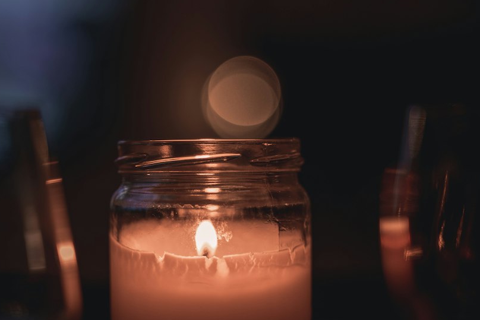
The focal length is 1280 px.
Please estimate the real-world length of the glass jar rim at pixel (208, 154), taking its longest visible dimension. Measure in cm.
6

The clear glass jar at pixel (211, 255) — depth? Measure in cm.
45

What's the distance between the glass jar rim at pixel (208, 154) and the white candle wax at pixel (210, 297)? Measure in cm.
5

